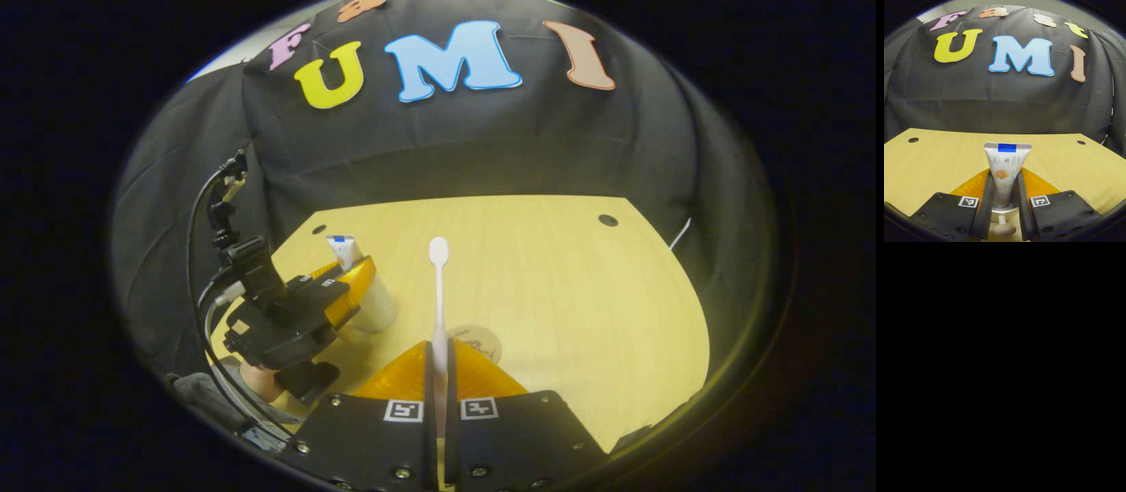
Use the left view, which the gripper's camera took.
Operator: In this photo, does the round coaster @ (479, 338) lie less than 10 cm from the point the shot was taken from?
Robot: no
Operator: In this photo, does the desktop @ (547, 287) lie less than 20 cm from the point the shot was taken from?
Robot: no
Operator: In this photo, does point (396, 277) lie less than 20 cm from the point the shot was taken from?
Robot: no
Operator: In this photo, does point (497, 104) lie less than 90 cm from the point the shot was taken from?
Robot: yes
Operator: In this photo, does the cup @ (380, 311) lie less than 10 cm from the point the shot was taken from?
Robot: no
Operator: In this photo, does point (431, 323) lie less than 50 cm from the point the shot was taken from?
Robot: yes
